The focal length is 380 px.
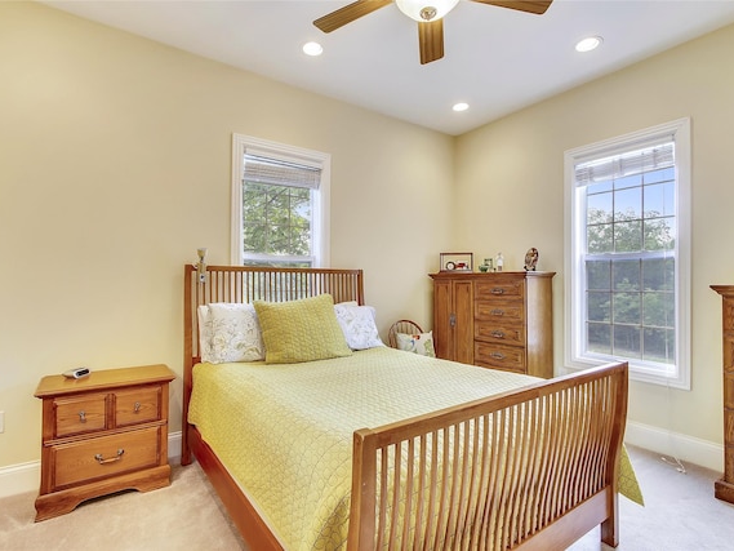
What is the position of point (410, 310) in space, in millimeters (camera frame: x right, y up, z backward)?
(468, -376, -4088)

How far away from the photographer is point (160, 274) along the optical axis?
8.78 feet

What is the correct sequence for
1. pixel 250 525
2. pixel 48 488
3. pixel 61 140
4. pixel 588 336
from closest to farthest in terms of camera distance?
pixel 250 525
pixel 48 488
pixel 61 140
pixel 588 336

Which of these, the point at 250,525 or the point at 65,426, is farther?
the point at 65,426

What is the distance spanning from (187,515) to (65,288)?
5.21 feet

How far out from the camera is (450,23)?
2506mm

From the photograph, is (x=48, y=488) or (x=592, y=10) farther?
(x=592, y=10)

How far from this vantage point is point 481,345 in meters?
3.59

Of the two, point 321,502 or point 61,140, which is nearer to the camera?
point 321,502

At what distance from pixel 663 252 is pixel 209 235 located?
3.50m

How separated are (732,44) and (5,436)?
17.2ft

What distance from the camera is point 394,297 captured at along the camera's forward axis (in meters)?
3.96

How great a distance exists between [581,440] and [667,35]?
283cm

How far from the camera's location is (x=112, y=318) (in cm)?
250

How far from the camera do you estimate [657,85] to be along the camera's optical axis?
2.91 meters

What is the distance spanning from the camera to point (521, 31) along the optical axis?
2594 mm

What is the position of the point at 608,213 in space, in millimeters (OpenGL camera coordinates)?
(2076, 534, -3309)

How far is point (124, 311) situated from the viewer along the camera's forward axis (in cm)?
254

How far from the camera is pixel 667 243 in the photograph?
9.66ft

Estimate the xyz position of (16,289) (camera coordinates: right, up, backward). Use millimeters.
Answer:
(-2120, -85, -2219)

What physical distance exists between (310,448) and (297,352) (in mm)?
1231

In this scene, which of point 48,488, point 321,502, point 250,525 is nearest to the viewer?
point 321,502

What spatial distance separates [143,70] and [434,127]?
2.84 m
